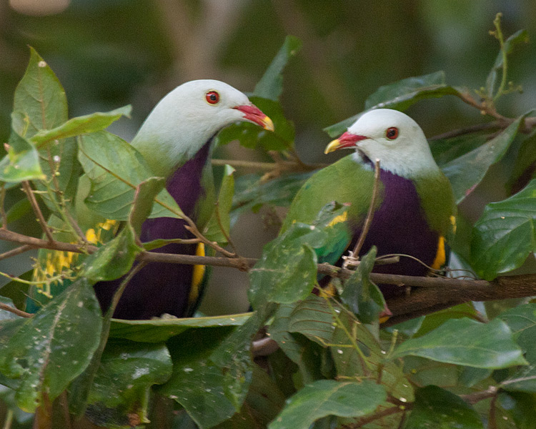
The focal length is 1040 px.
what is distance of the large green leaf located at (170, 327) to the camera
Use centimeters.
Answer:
Its depth is about 55.5 cm.
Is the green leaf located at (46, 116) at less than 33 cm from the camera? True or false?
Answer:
False.
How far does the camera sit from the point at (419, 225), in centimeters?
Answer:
The depth is 65.7 cm.
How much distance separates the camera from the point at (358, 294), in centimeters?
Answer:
53.1 cm from the camera.
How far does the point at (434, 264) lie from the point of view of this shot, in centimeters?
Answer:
The camera is 67.4 cm from the point at (434, 264).
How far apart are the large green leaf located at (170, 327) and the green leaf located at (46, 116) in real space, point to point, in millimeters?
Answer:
About 128 mm.
